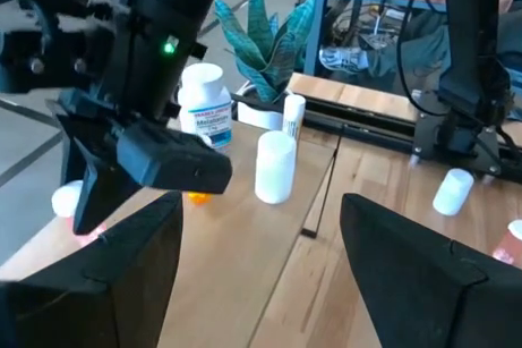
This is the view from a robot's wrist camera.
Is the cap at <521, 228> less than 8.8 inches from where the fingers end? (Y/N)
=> N
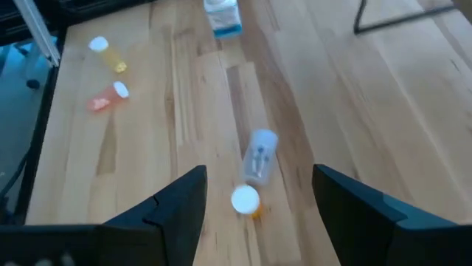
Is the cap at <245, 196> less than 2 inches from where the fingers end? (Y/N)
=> N
